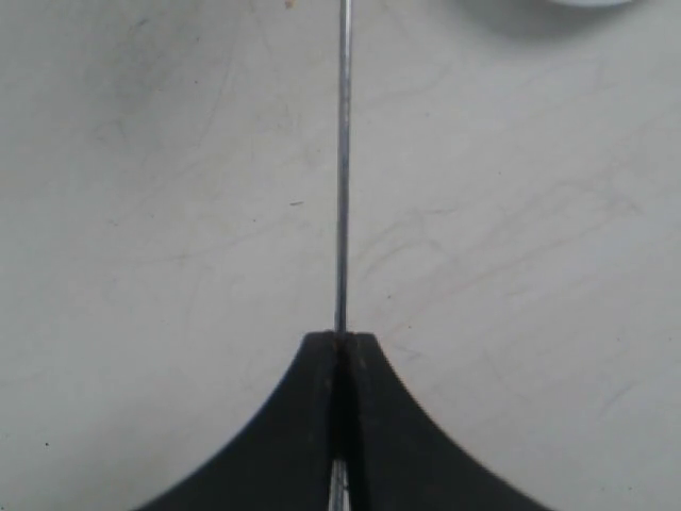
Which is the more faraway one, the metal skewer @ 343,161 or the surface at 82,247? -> surface at 82,247
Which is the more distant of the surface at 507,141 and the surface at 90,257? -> surface at 90,257
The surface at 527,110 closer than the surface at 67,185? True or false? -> True
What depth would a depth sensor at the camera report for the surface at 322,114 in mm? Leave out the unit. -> 173
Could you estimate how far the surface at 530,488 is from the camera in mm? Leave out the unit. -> 173
